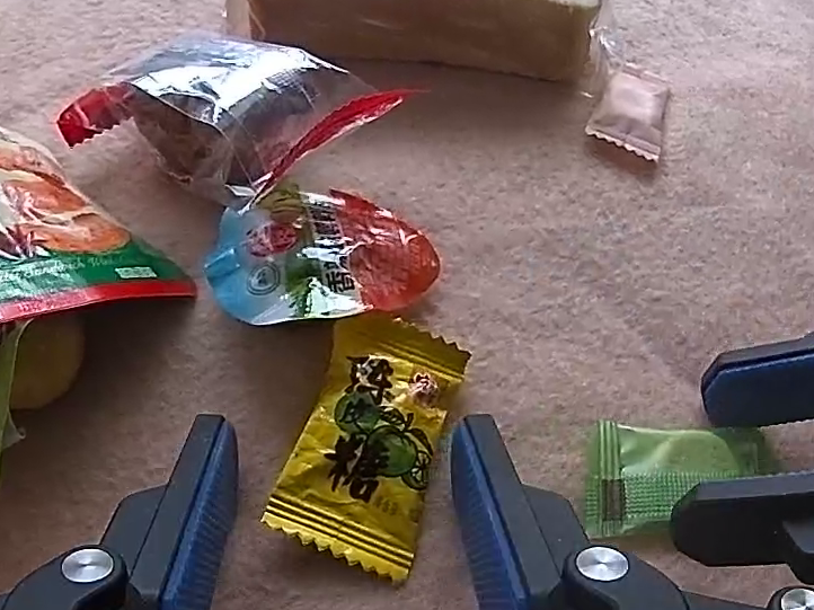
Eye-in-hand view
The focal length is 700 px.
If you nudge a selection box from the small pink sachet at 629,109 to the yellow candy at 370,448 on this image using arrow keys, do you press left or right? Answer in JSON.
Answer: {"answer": "left"}
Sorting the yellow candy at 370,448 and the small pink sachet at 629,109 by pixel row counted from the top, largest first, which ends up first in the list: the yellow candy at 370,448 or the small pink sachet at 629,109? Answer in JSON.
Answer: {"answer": "the yellow candy"}
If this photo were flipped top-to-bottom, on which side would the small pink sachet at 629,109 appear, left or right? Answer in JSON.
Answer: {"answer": "right"}
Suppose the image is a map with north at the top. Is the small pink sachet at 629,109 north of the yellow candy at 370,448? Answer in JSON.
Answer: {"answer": "yes"}
